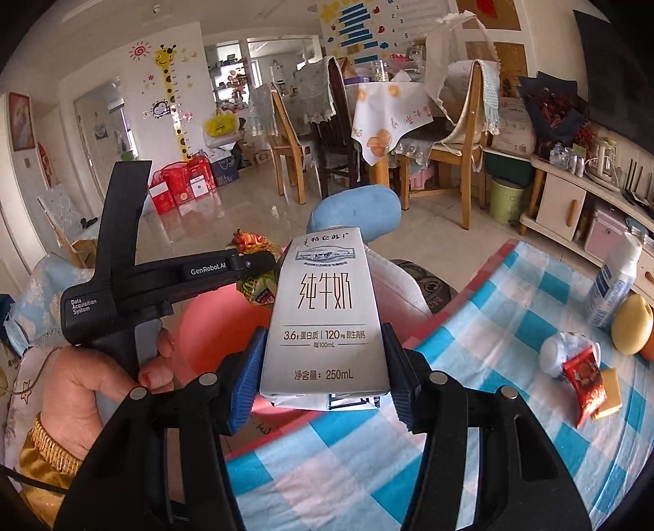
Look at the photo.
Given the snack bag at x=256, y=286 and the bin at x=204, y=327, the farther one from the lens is the bin.
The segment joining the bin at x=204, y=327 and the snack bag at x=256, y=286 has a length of 13.8 centimetres.
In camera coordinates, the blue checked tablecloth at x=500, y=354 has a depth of 20.9 centimetres.
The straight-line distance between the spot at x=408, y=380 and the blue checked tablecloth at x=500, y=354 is 21.8 centimetres.
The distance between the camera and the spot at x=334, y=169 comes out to 156.4 centimetres.
